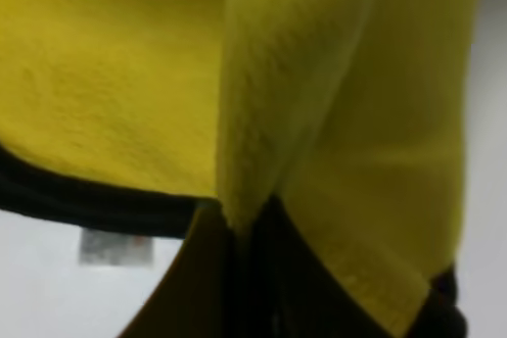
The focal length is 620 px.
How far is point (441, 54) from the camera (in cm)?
17.5
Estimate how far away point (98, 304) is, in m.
0.215
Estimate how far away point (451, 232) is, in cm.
19.4
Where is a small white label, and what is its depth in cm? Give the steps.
Location: (117, 246)
Edge pixels: (79, 246), (152, 255)
Size in the image = √((152 - 79)² + (255 - 246)²) = 74 px
Physical size ≈ 2.5 cm
Depth = focal length · physical size / size in the image = 620 · 2.5 / 74 = 20.9 cm
